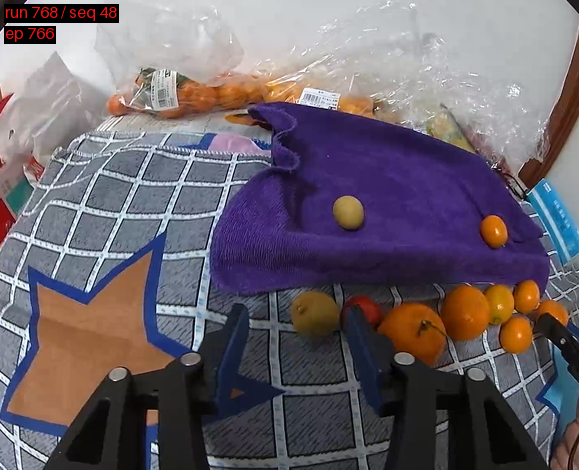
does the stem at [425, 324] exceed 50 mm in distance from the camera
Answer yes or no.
Yes.

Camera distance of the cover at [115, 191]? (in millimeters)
180

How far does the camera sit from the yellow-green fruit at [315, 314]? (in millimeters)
127

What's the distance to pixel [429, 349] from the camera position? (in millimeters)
107

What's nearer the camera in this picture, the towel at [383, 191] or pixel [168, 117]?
towel at [383, 191]

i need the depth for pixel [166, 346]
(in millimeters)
113

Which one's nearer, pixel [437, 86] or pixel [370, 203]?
pixel [370, 203]

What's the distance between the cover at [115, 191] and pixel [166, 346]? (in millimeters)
146

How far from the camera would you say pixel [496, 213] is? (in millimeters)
255

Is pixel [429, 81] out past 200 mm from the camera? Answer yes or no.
Yes.

